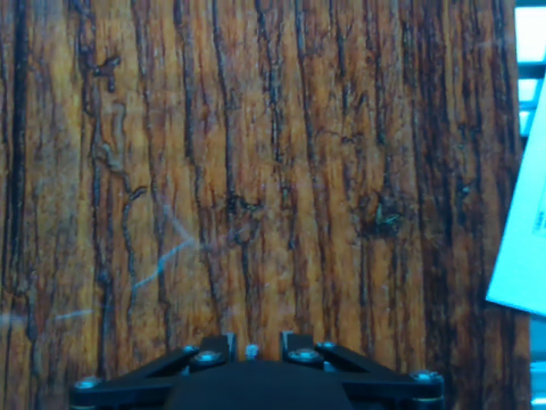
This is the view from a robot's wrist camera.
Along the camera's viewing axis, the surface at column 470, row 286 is 0.28 m out.
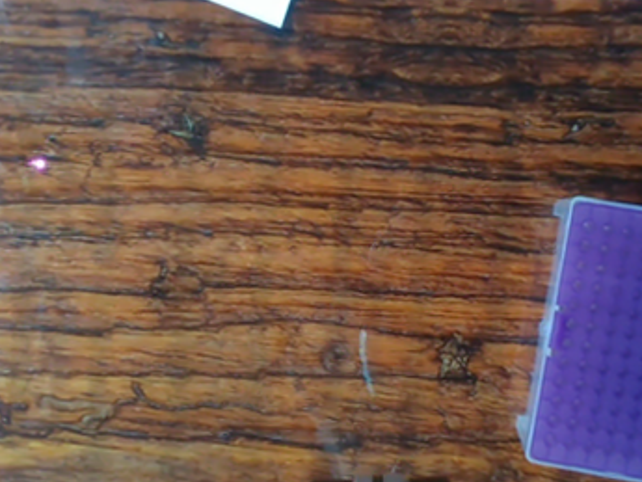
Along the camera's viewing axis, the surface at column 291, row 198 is 0.43 m out.
